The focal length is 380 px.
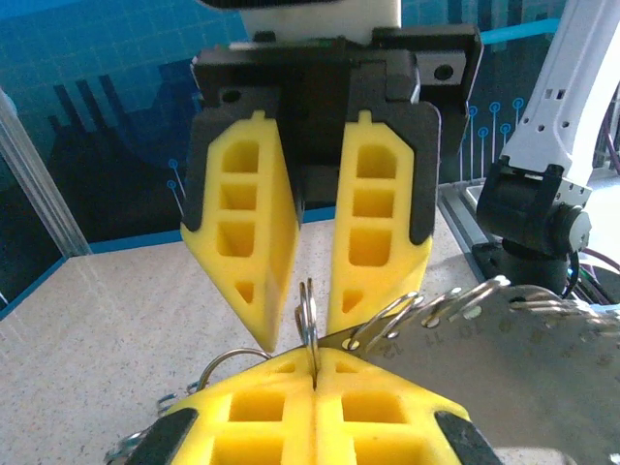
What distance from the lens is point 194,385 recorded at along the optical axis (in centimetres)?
38.1

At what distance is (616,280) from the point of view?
0.404 metres

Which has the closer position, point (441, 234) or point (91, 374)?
point (91, 374)

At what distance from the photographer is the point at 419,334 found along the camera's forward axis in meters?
0.096

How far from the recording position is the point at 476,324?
3.71 inches

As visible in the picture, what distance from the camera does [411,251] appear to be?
96 millimetres

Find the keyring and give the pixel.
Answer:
(310, 312)

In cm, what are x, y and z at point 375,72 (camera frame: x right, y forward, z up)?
(1.9, 10.9, 4.6)

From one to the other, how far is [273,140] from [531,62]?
63.1 centimetres

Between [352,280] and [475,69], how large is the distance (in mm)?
85

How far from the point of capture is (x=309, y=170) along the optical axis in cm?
15.2

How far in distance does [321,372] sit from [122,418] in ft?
1.279

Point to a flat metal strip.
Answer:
[523, 339]

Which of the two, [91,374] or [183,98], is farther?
[183,98]

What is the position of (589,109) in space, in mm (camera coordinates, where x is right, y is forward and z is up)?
(232, 310, 101)

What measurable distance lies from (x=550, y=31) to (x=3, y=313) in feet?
3.171

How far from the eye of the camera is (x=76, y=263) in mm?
714

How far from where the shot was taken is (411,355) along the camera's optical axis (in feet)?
0.323

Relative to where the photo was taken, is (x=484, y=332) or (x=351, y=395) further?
(x=484, y=332)
